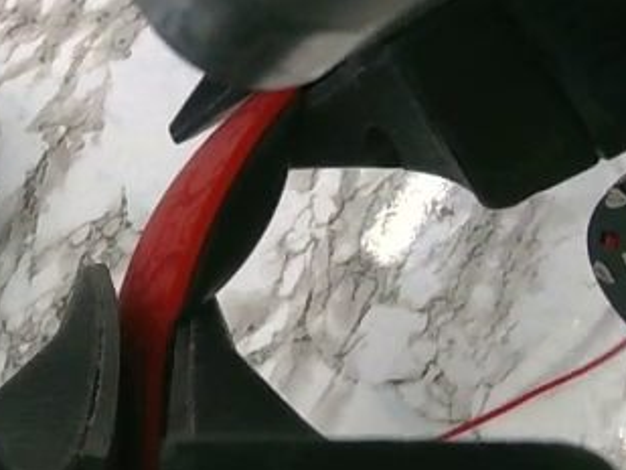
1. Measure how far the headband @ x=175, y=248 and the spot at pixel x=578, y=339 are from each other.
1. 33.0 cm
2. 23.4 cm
1. 33.0 cm
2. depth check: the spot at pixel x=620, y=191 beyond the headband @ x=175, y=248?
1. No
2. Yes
2. Yes
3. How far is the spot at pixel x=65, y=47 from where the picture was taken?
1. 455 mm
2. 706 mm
1. 455 mm
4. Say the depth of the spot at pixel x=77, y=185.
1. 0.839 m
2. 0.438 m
2. 0.438 m
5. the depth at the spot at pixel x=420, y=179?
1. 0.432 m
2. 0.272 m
1. 0.432 m
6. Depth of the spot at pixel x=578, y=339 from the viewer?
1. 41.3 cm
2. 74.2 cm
1. 41.3 cm
